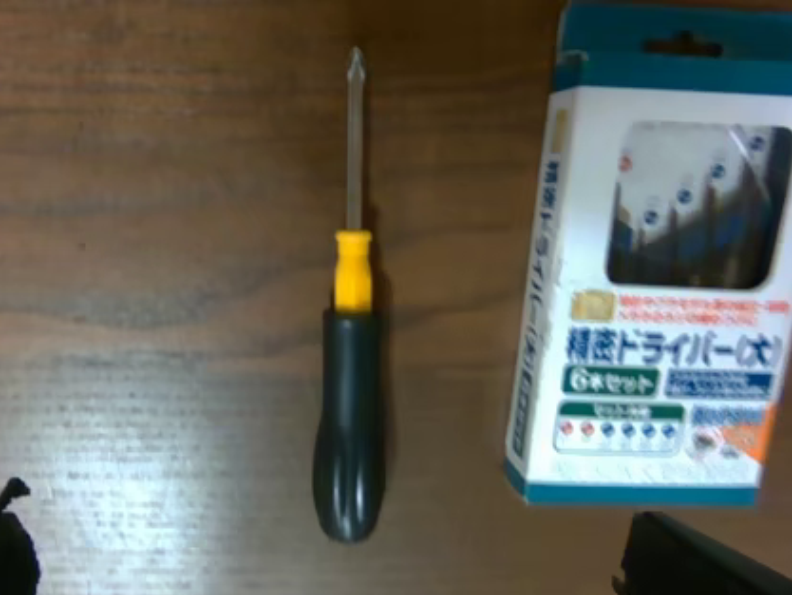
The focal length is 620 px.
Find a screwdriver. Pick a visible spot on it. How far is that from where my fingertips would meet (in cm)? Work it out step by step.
Where the fingertips would meet: at (321, 566), depth ≈ 9.5 cm
Screwdriver: at (348, 466), depth ≈ 19.2 cm
Ahead = object depth - fingertip depth = 19.2 - 9.5 = 9.7 cm
Right of the fingertips ≈ 0.8 cm
Down from the fingertips ≈ 0.5 cm
Total distance = √(ahead² + right² + down²) = √(9.7² + 0.8² + 0.5²) = 9.7 cm
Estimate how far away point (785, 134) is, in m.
0.167
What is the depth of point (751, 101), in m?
0.162
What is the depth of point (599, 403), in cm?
18.3
